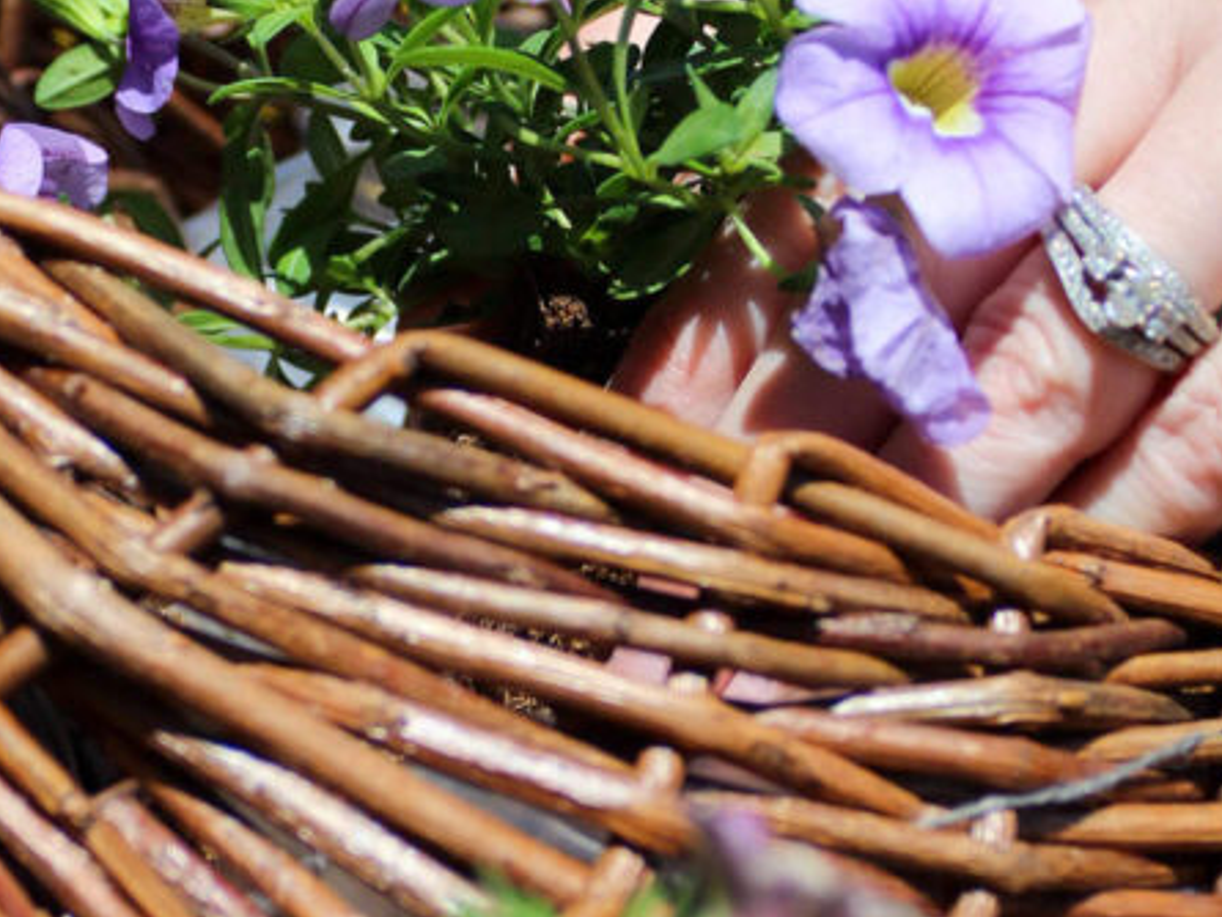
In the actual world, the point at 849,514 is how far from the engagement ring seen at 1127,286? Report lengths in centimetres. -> 5.2
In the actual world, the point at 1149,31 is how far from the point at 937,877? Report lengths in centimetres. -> 10.5
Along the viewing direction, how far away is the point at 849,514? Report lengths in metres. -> 0.291
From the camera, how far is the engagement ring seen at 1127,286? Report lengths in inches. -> 12.8
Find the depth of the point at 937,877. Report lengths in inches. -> 11.3
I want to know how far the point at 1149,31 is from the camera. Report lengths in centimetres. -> 33.4
